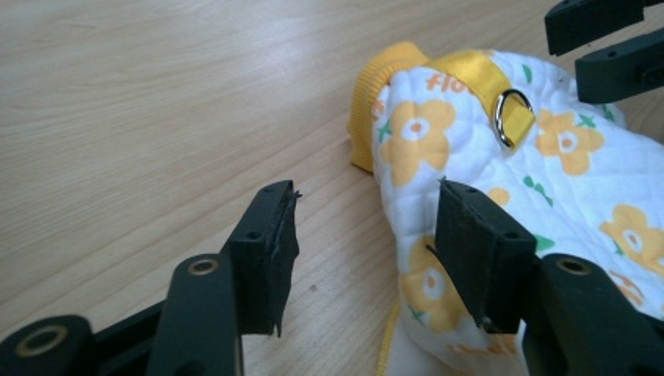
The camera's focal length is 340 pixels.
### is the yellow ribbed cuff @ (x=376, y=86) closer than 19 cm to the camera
yes

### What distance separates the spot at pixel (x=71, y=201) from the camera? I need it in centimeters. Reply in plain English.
The camera sees the spot at pixel (x=71, y=201) at a depth of 14.7 cm.

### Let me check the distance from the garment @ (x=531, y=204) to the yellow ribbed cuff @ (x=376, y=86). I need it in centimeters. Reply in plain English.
Measured in 3D, the distance from the garment @ (x=531, y=204) to the yellow ribbed cuff @ (x=376, y=86) is 7.1 cm.

